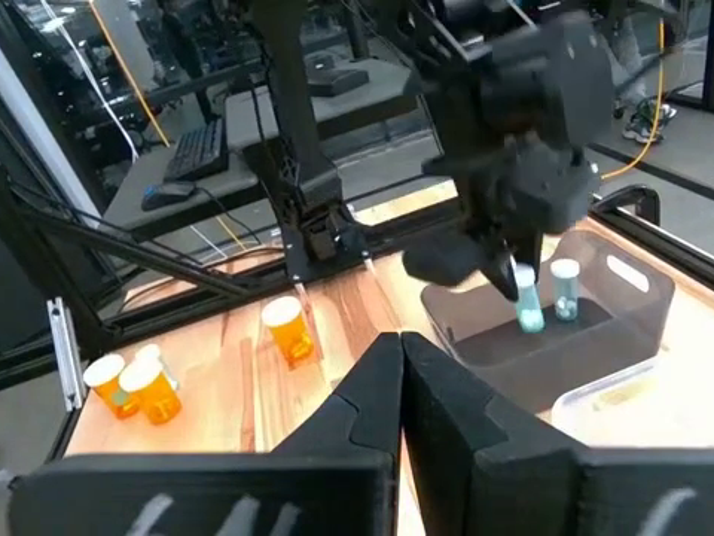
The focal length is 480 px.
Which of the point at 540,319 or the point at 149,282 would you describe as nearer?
the point at 540,319

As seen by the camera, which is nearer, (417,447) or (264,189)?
(417,447)

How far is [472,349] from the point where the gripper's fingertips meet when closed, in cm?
41.2

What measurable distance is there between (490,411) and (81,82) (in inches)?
149.47

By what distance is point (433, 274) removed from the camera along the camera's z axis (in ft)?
1.292

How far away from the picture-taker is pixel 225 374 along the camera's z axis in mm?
586

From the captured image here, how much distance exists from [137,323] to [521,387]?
1.843 feet

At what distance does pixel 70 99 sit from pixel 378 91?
9.787ft

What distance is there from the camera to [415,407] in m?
0.085

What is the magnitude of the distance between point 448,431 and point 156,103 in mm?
3674

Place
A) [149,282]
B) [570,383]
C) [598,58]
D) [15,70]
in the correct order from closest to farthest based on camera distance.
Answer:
[598,58] < [570,383] < [149,282] < [15,70]

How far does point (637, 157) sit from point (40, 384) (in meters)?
2.700

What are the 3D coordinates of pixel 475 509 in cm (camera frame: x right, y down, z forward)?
(1.4, 2.9, 5.7)

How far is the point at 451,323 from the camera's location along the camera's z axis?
49.9 centimetres

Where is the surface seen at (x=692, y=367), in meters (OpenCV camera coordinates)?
(0.294, 0.087, 0.417)

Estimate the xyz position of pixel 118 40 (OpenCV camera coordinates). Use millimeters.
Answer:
(-1531, -1455, 3076)

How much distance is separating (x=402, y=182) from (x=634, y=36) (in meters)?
1.473

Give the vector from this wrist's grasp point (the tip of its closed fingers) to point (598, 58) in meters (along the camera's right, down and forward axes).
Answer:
(0.141, -0.150, 0.191)

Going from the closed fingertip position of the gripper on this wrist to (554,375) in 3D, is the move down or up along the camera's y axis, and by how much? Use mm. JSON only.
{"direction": "down", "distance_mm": 71}

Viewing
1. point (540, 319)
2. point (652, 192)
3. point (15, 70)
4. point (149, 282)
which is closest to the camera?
point (540, 319)

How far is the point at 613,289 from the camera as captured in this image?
47.2cm

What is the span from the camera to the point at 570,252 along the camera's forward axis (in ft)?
1.637

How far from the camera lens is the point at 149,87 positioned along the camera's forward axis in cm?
323.3

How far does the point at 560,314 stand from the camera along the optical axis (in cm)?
50.1

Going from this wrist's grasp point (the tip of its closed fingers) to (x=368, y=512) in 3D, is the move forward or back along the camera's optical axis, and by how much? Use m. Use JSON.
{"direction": "back", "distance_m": 0.073}

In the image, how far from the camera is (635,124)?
8.945 feet
